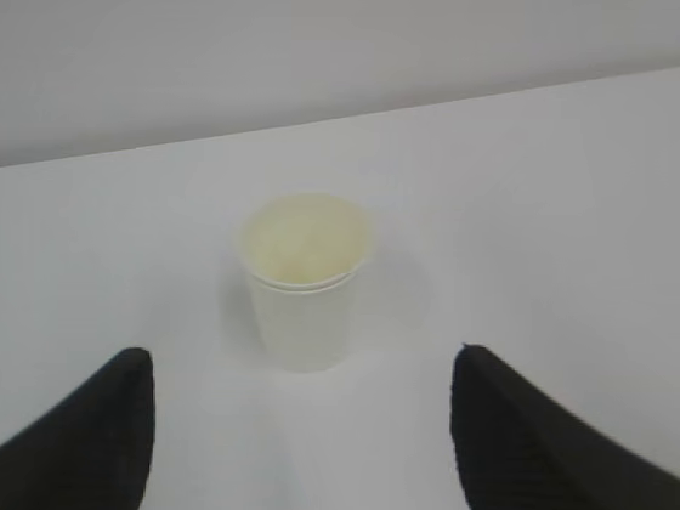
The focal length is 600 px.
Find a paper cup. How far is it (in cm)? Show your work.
Position in the image: (304, 247)
Edge pixels: (277, 361), (316, 194)
Apparent size = sqrt((316 - 277)**2 + (361 - 194)**2) = 171 px
True size ~ 9.9 cm
Depth = focal length * true size / apparent size = 600 * 9.9 / 171 = 34.7 cm
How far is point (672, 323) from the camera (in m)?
0.366
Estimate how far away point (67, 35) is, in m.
0.474
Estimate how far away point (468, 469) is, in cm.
10.8
